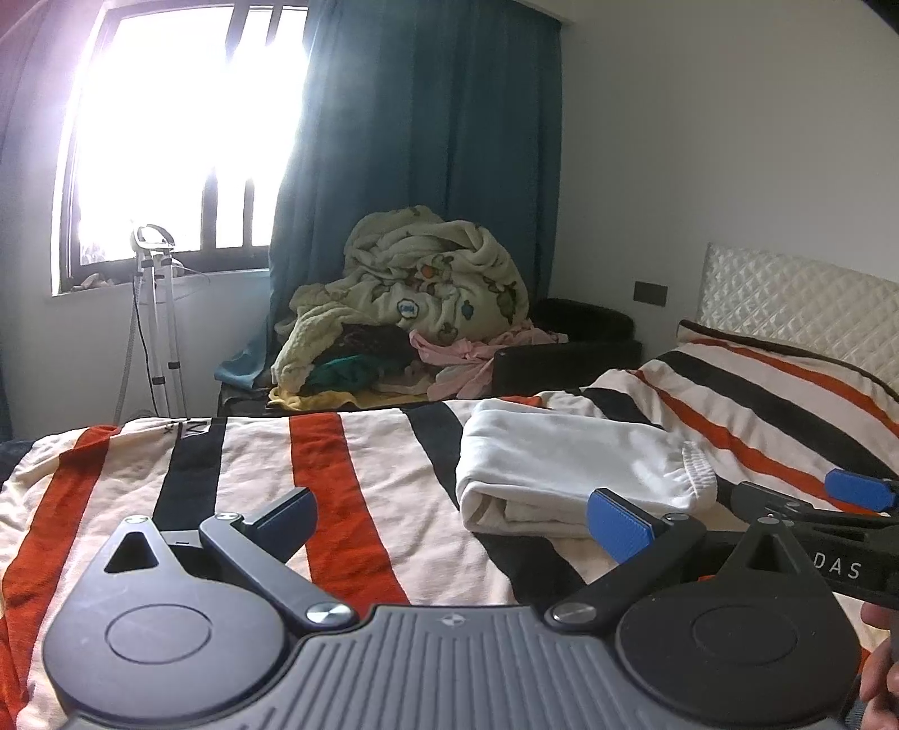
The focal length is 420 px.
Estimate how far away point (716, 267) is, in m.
1.23
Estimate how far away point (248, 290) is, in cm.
154.5
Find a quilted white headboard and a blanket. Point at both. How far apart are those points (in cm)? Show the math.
Quilted white headboard: pixel (800, 292), depth ~ 92.1 cm
Blanket: pixel (420, 272), depth ~ 153.0 cm
Offset in the image plane ~ 118.6 cm
Depth offset = 153.0 - 92.1 = 60.9 cm
Distance = sqrt(offset in the image plane**2 + depth offset**2) = sqrt(118.6**2 + 60.9**2) = 133.3 cm
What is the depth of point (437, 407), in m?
0.81
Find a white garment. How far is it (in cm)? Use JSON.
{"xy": [529, 470], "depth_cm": 54.5}
